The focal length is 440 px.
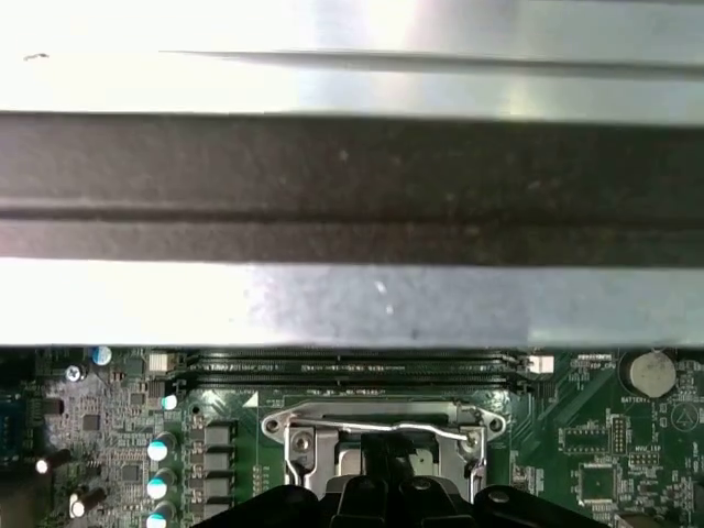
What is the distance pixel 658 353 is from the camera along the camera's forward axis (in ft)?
0.599

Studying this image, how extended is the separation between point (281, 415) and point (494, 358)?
0.092 metres

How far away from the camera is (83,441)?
0.584 ft

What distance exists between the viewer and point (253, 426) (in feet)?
0.594

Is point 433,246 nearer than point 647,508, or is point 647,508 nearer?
point 433,246

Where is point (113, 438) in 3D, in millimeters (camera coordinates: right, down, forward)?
(-99, 70, 179)

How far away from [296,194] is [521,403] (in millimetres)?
181

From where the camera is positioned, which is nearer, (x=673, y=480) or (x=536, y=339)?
(x=536, y=339)

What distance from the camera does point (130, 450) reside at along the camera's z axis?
0.179 meters

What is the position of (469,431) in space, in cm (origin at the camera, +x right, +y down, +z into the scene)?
(4.8, 6.7, 17.9)

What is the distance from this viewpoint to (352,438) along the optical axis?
0.583 ft

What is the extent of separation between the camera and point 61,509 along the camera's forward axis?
0.177 meters

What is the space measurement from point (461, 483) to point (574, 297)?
0.166 m

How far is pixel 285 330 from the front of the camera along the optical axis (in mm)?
35

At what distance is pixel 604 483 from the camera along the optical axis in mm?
186

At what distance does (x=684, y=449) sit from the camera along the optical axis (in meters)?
0.188

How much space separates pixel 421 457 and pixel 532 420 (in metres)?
0.052

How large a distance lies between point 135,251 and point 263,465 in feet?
0.555

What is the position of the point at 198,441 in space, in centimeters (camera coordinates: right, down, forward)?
(-6.4, 7.1, 17.9)
